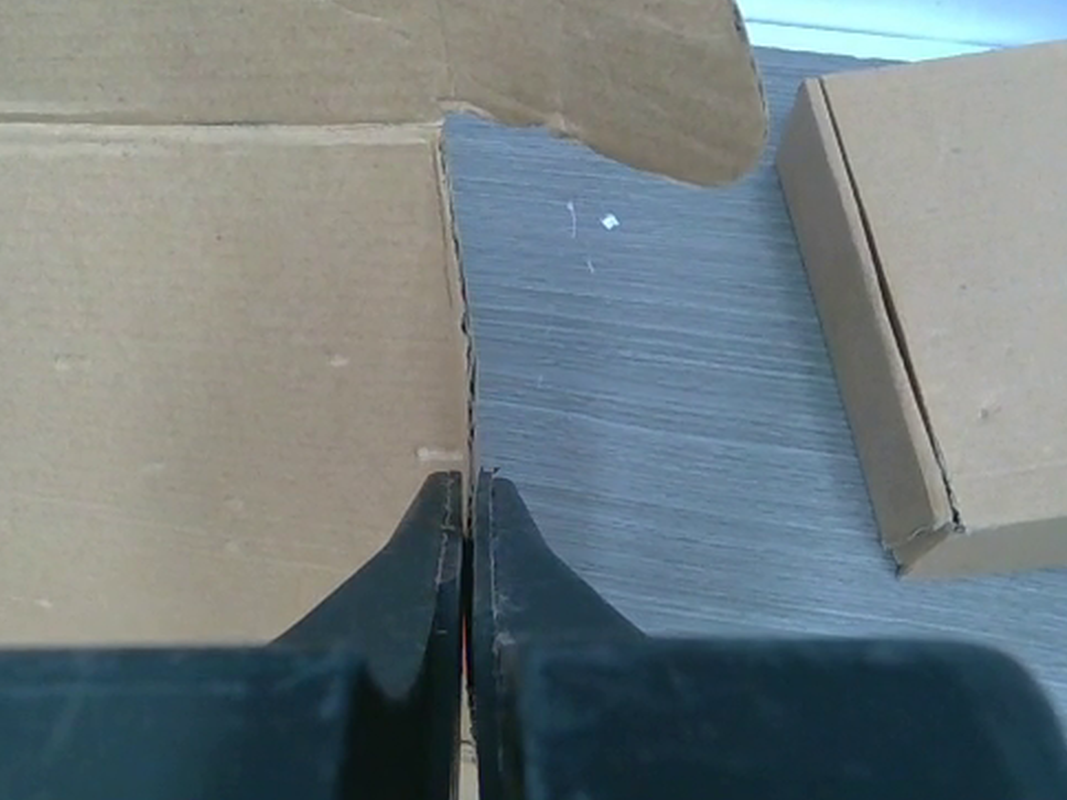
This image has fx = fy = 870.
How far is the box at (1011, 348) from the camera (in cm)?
33.2
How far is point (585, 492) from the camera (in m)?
0.357
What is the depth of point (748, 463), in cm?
35.5
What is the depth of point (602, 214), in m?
0.397
